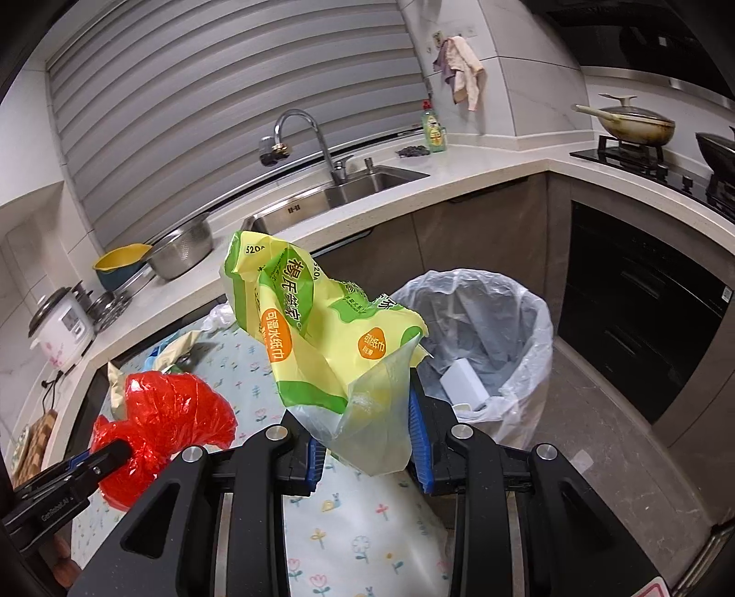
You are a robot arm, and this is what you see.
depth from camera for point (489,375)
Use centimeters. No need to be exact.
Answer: 50 cm
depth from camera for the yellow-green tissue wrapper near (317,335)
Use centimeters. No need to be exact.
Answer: 11 cm
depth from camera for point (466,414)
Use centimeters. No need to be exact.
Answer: 24 cm
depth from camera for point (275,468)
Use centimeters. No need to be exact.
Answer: 6 cm
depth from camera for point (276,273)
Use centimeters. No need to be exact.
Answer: 10 cm
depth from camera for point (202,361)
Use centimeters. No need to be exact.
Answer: 45 cm
